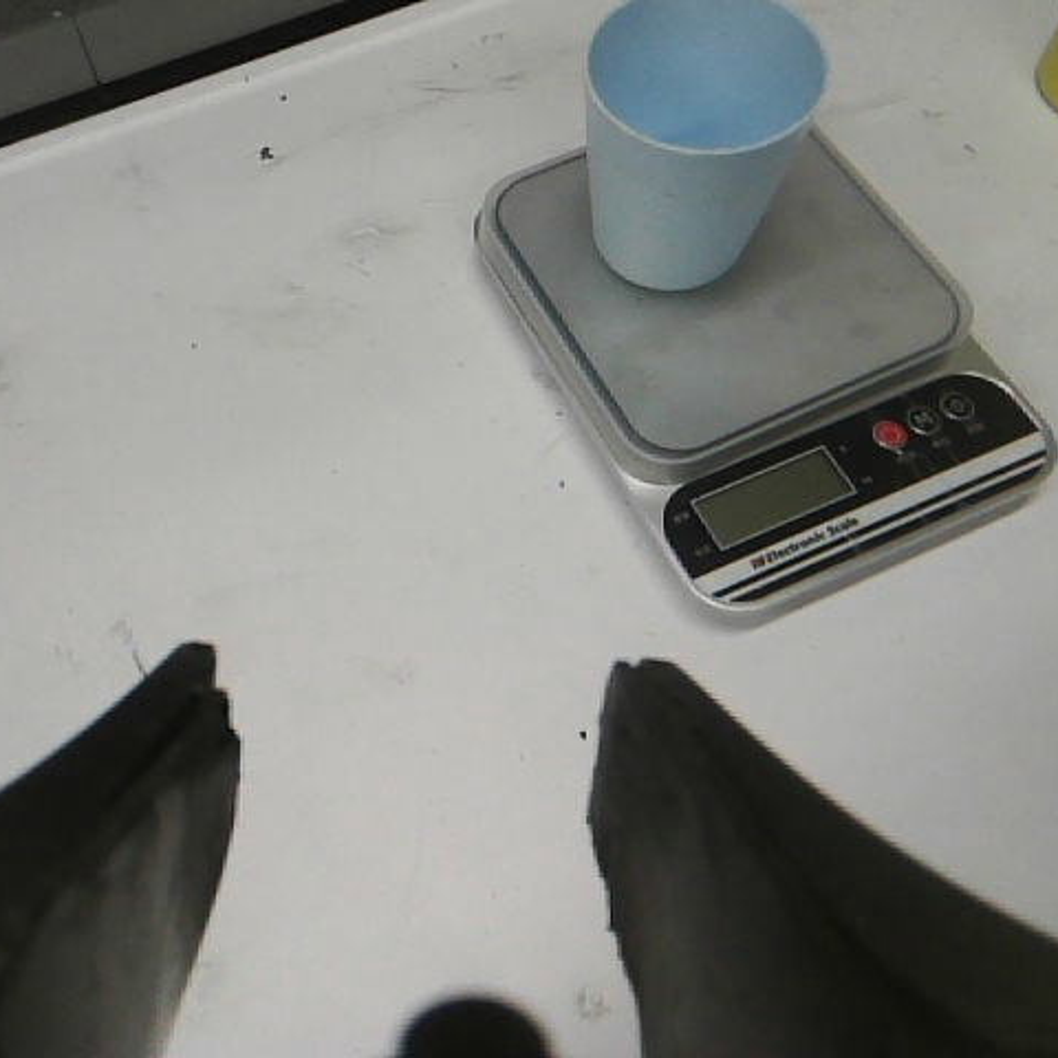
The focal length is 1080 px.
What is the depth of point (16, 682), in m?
0.38
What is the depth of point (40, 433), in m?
0.43
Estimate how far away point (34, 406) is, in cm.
43.7
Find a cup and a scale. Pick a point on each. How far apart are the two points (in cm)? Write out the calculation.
Cup: pixel (704, 87), depth ~ 37.9 cm
Scale: pixel (801, 417), depth ~ 38.1 cm
Offset across the image ~ 12.0 cm
Depth offset = 38.1 - 37.9 = 0.2 cm
Straight-line distance = sqrt(offset across the image**2 + depth offset**2) = sqrt(12.0**2 + 0.2**2) = 12.0 cm
